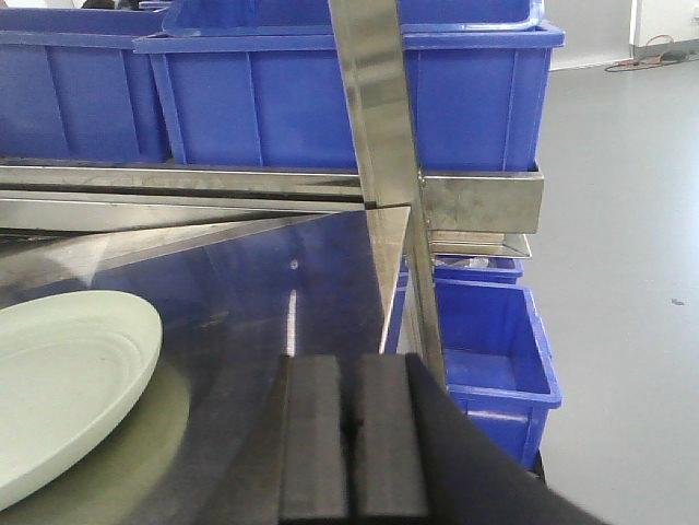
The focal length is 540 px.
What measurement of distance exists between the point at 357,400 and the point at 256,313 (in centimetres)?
33.5

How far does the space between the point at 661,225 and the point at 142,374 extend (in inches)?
83.28

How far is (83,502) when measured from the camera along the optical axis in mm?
282

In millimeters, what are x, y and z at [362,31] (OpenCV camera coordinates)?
(14, -201, 512)

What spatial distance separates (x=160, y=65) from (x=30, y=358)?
37.4 centimetres

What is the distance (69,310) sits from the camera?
0.429m

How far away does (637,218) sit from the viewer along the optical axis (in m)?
2.085

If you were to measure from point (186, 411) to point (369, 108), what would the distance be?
0.337 meters

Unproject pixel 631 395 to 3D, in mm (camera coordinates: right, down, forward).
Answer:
(690, 364, 1332)

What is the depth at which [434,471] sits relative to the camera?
7.9 cm

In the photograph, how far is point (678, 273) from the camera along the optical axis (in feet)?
5.700

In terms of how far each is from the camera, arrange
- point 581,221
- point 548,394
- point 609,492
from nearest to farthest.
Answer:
point 548,394
point 609,492
point 581,221

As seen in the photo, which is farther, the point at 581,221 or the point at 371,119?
the point at 581,221

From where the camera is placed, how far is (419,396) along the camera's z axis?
0.100 metres

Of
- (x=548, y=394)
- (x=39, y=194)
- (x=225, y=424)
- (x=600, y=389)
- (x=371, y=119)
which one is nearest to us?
(x=225, y=424)

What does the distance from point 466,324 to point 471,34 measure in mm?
816

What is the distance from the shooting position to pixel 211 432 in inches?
12.48

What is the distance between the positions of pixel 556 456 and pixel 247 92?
1.036 m

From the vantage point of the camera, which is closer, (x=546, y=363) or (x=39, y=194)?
(x=39, y=194)

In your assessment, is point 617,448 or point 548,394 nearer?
point 548,394

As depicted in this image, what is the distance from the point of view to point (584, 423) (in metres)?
1.275

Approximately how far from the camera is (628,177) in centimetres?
242.9

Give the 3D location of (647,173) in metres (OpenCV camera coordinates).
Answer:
(1.329, -0.321, 2.432)
